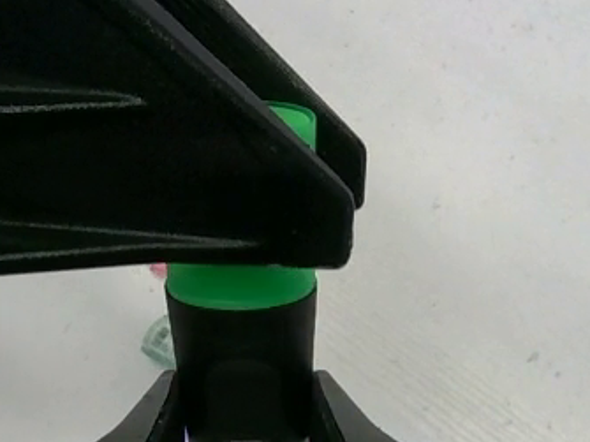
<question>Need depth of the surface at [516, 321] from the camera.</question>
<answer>It's 37.7 cm away.</answer>
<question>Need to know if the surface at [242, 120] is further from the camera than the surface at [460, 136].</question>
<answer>no</answer>
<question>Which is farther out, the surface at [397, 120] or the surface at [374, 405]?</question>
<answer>The surface at [397, 120] is farther.</answer>
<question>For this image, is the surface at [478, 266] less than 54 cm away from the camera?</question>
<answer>yes</answer>
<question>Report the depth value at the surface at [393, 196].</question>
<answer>Approximately 41.9 cm.</answer>
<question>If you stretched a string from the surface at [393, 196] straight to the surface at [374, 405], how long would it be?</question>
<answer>Roughly 12.5 cm.</answer>
